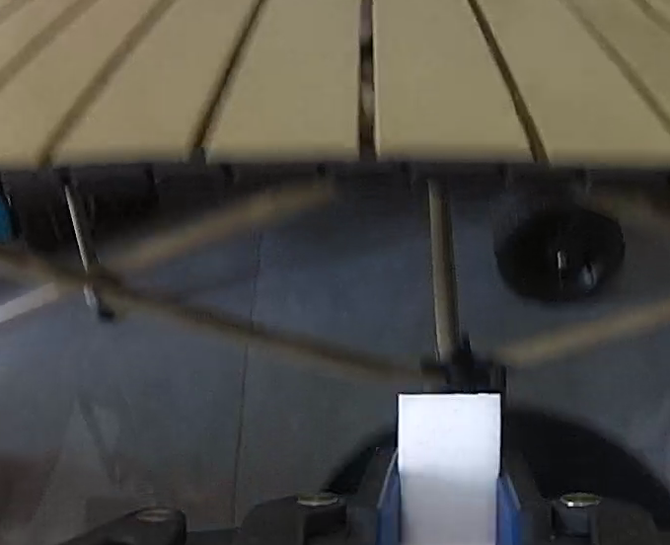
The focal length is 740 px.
Question: Need to know the nearer one: point [203, 372] or point [198, 260].
Answer: Point [203, 372]

Question: please estimate depth for point [281, 312]
Use inches.
Answer: Around 38.0 inches

Question: Compute the depth of point [302, 443] in camera coordinates. Use inches.
Answer: Around 31.0 inches

Question: Ranking point [528, 4] and point [146, 119] by distance from the camera, which comes out farther?
Answer: Point [528, 4]

Question: Quick check: how far is point [146, 119] from point [302, 443] (inches)?
Answer: Around 22.2 inches

Question: depth of point [122, 252]
Use inches.
Answer: Around 42.4 inches

Question: Find the distance between point [281, 312] and point [203, 372]. Use inches.
Answer: Around 5.5 inches

